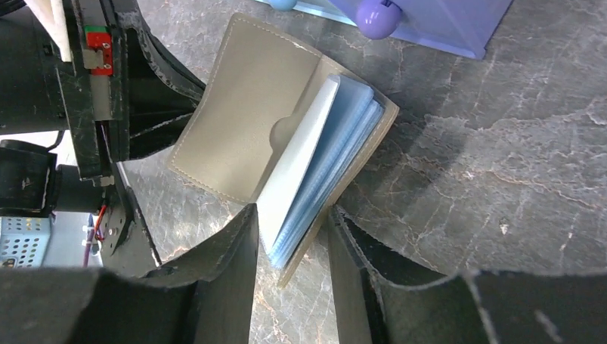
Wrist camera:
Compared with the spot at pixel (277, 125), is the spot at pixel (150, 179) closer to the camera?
No.
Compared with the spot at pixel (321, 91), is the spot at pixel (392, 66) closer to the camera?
No.
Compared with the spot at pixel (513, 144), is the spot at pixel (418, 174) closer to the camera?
No.
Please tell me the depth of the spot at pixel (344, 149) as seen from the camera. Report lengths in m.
About 0.143 m.
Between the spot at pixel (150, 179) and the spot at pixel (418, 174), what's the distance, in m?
About 0.320 m.
